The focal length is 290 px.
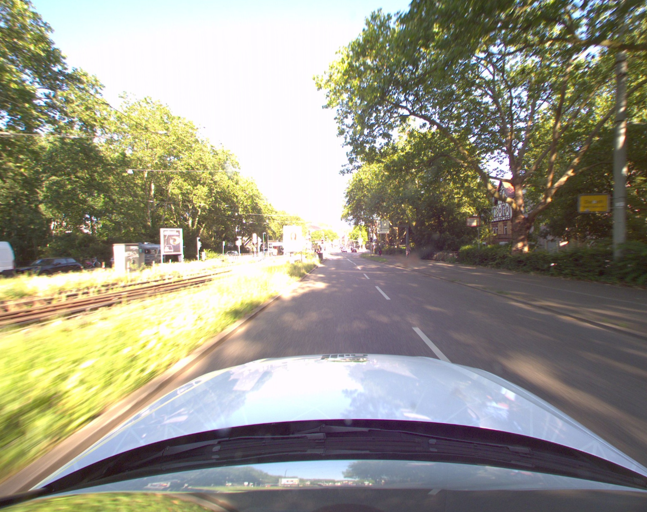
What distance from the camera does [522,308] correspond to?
23.1 ft

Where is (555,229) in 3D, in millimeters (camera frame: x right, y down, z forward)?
(19014, -2161, 22034)

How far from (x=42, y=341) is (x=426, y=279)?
13367mm

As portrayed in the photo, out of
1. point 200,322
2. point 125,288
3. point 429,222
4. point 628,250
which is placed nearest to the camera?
point 200,322

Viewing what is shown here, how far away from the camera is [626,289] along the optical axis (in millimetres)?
8310

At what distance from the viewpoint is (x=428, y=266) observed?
68.3 feet

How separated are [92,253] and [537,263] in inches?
1582

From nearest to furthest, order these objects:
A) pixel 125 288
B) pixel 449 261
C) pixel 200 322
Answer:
pixel 200 322 < pixel 125 288 < pixel 449 261

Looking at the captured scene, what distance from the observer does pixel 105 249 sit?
111 feet

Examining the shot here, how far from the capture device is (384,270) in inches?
781

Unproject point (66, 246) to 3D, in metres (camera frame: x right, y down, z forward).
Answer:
(-28.11, -1.12, 33.33)

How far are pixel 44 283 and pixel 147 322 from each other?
32.8ft

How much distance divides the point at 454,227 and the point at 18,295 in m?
31.4

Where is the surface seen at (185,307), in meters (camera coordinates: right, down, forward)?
(-3.01, 1.11, 6.54)

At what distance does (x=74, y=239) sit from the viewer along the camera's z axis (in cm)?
3502

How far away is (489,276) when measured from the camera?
43.4 ft

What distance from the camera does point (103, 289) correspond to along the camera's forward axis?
12842mm

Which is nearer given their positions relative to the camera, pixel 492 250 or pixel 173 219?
pixel 492 250

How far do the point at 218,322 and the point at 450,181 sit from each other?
22.6 meters

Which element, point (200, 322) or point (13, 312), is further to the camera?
point (13, 312)

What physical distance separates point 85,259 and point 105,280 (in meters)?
22.0

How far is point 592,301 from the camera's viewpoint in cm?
695

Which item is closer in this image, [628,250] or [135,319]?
[135,319]
